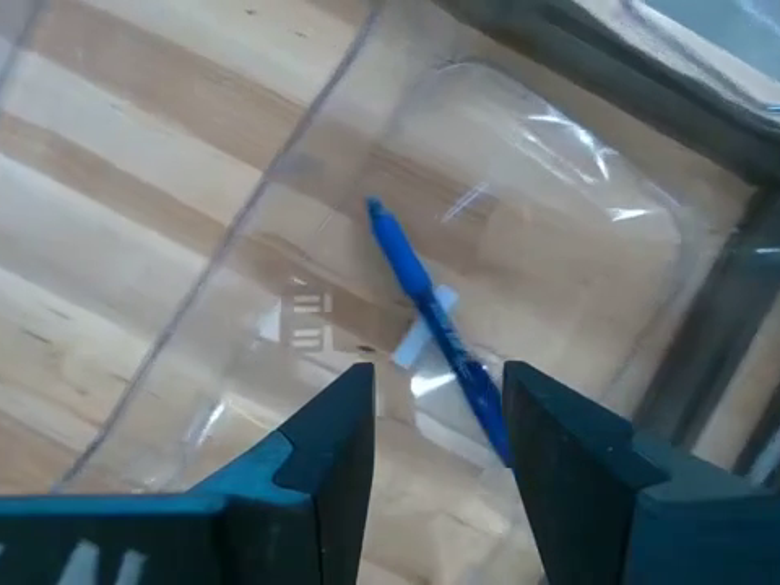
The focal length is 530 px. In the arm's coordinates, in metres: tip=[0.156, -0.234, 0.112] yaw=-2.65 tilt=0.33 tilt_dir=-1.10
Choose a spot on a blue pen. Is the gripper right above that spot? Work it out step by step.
Blue pen: at (437, 320)
Where the gripper would land: (417, 326)
Error right in the picture ≈ 0.008 m
Error up in the picture ≈ 0.004 m
Picture right, in the arm's axes = (cos(yaw), sin(yaw)) = (cos(-2.65), sin(-2.65)) = (-0.882, -0.472)
Picture up, in the arm's axes = (-sin(yaw), cos(yaw)) = (0.472, -0.882)
Move = error right · picture right + error up · picture up = 0.008 · (-0.882, -0.472) + 0.004 · (0.472, -0.882) = (-0.005, -0.007) m
Goal = tip + move = (0.156, -0.234) + (-0.005, -0.007) = (0.151, -0.241) m
Length of the move = √((-0.005)² + (-0.007)²) = 0.009 m
Lined up (within 0.02 m)? 0.009 < 0.02, so yes
